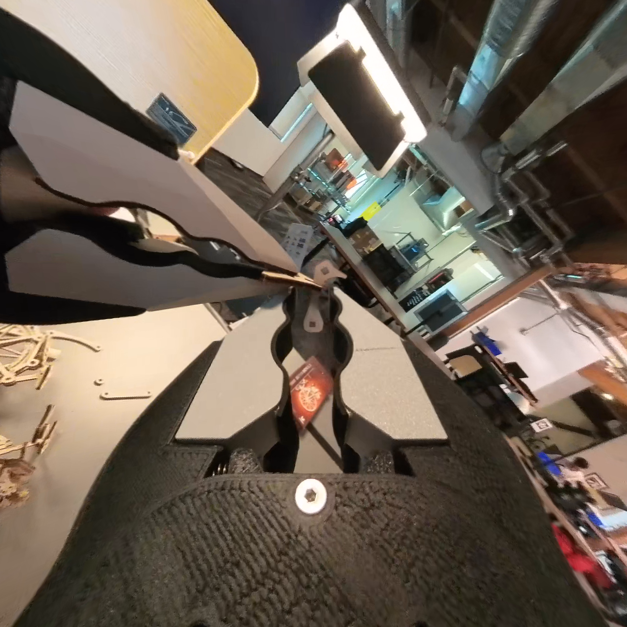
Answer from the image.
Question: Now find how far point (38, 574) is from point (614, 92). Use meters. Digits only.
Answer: 4.538

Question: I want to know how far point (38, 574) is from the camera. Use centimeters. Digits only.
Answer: 20.6

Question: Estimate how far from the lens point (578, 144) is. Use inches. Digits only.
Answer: 115.7

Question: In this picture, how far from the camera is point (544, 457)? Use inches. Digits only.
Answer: 166.6

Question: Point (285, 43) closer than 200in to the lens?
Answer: yes

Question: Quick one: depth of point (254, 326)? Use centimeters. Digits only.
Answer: 10.3

